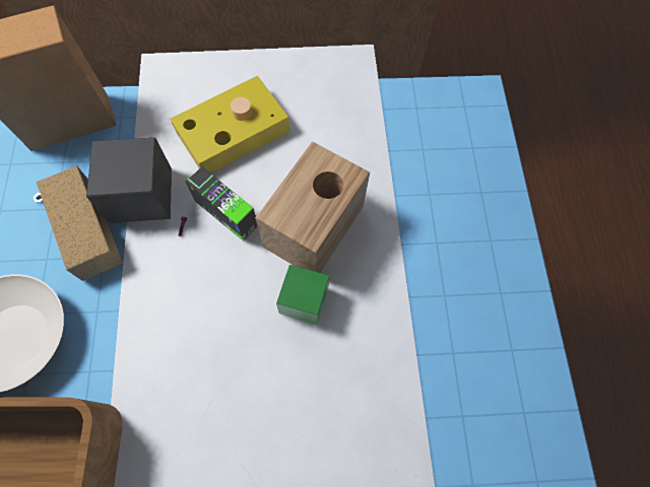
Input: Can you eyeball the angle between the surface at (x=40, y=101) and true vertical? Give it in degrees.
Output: 0
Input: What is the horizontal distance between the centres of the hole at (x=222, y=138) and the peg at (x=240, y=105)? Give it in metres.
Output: 0.04
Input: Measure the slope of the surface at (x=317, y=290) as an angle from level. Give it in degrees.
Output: 1
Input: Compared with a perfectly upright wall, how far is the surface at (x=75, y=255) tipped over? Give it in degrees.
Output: 90
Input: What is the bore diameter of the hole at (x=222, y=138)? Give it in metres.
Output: 0.02
